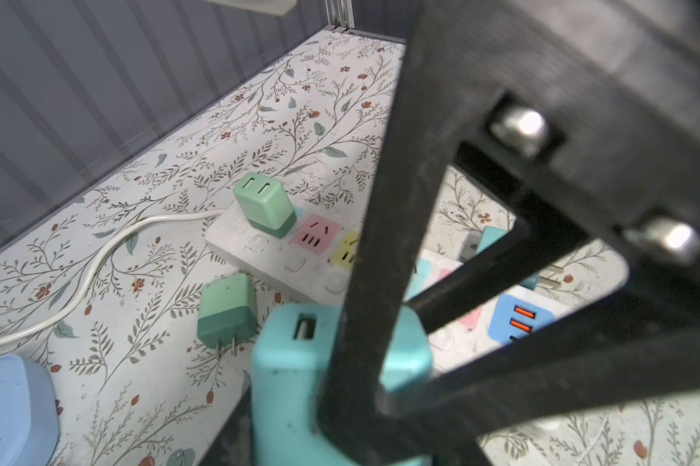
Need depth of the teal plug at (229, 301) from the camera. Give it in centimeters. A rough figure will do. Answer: 27 cm
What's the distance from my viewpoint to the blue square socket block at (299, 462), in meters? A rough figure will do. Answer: 0.07 m
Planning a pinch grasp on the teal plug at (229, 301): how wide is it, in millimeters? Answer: 46 mm
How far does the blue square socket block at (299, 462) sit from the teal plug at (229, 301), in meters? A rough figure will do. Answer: 0.22 m
